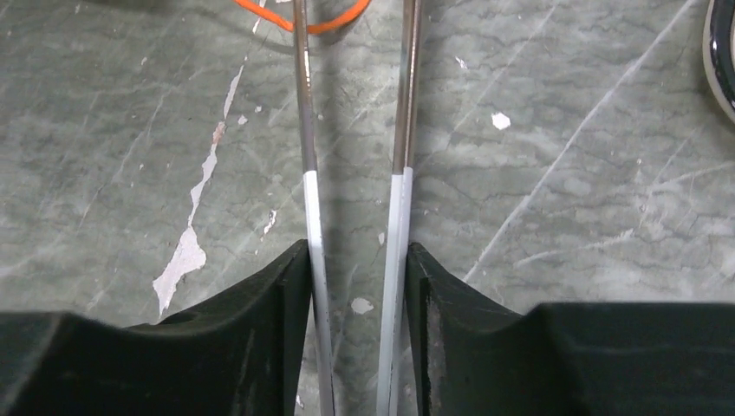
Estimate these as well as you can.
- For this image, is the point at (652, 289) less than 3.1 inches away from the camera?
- No.
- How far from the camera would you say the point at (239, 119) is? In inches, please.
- 6.6 inches.
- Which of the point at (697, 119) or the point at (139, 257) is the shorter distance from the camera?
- The point at (697, 119).
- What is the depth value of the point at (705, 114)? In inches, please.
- 5.7 inches.
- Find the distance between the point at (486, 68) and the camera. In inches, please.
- 6.2 inches.
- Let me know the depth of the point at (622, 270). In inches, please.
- 5.6 inches.
